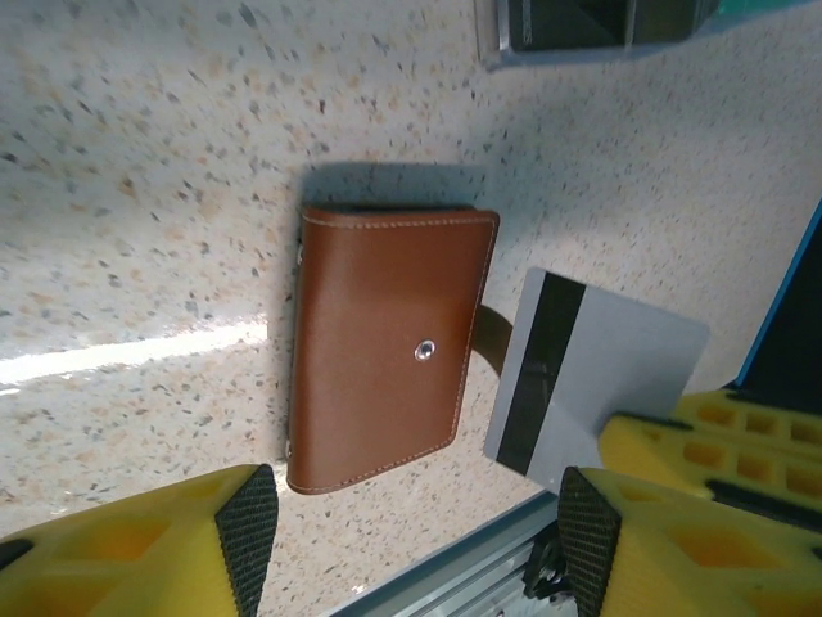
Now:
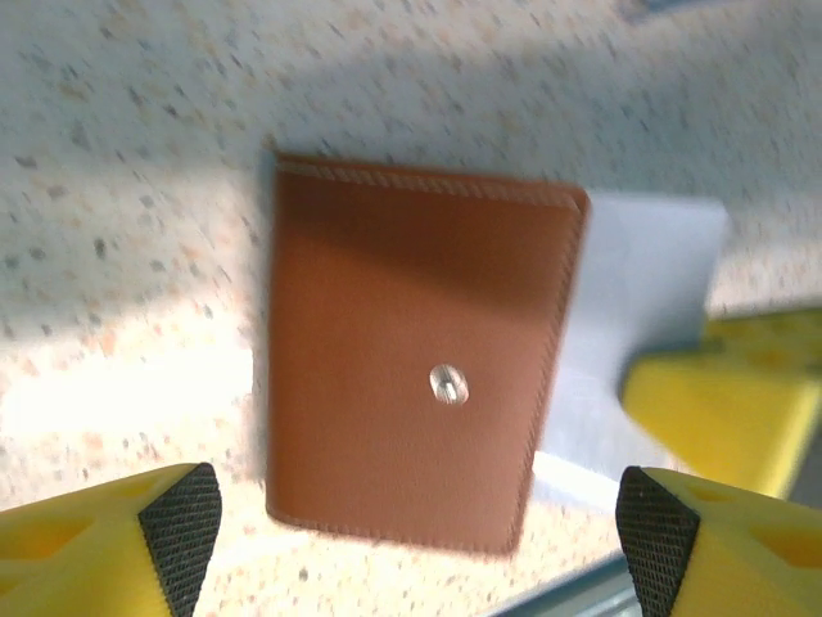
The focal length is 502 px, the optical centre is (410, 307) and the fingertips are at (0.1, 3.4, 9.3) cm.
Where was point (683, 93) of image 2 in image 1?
[537, 131]
